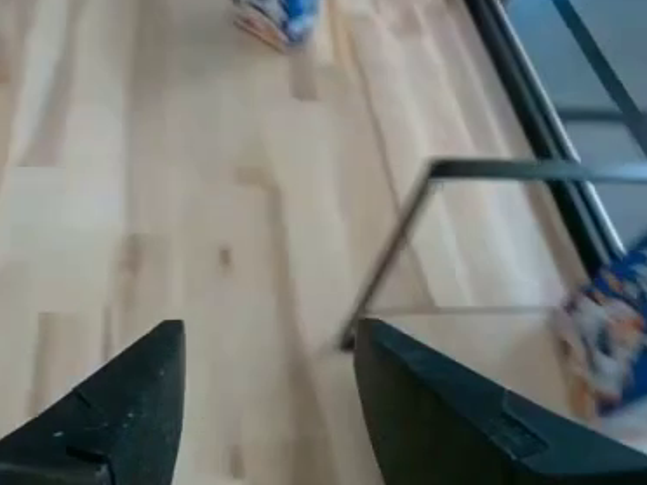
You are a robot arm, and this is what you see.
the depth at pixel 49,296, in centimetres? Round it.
36 cm

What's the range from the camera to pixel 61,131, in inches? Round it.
18 in

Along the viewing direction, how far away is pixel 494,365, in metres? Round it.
0.36 m

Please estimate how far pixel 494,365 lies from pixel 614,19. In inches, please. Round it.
97 in

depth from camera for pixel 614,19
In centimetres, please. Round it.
240 cm

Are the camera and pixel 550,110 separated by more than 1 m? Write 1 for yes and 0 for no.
0

